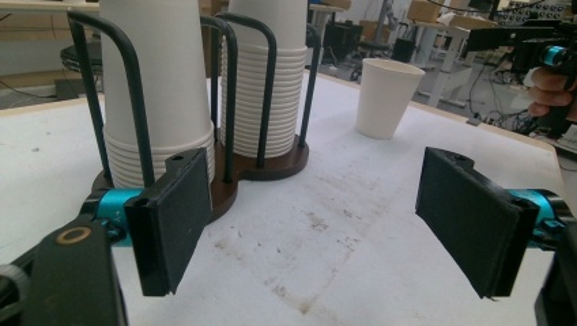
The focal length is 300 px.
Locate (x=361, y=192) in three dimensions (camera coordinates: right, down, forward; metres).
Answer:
(0.068, 0.028, 0.278)

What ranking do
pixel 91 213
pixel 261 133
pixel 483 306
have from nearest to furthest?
pixel 91 213
pixel 483 306
pixel 261 133

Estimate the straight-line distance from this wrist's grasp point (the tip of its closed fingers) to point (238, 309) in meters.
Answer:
0.095

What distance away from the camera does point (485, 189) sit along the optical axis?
73 millimetres

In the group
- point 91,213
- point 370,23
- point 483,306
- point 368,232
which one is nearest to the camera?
point 91,213

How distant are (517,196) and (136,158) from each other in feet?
0.637

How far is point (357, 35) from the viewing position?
12.178 feet

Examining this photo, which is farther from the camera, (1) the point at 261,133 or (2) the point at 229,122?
(1) the point at 261,133

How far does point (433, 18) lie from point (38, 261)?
280.7cm

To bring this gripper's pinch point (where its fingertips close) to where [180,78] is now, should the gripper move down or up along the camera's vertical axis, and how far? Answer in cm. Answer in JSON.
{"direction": "up", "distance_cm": 5.9}

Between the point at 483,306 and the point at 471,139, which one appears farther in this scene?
the point at 471,139

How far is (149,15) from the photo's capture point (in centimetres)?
15.7

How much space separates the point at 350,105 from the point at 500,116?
9.424 ft

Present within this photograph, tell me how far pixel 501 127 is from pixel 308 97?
112.74 inches

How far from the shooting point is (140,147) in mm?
163

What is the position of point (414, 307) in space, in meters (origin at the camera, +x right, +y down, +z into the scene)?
(0.076, 0.088, 0.177)

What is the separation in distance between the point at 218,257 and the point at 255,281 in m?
0.030

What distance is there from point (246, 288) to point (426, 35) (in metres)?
4.866

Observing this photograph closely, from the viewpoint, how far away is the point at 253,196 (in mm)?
251

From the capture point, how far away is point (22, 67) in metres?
1.431

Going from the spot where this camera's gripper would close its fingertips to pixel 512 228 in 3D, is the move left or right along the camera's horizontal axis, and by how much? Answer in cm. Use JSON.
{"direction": "right", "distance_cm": 3.9}

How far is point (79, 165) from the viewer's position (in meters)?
0.256

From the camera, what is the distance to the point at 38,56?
1455 millimetres

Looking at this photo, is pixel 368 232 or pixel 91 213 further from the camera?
pixel 368 232

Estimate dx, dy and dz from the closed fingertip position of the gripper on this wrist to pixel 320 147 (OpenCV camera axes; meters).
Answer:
(0.028, -0.026, 0.236)

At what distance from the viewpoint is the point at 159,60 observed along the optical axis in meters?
0.168

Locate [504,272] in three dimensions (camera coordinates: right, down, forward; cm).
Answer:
(5.0, 2.6, 6.9)
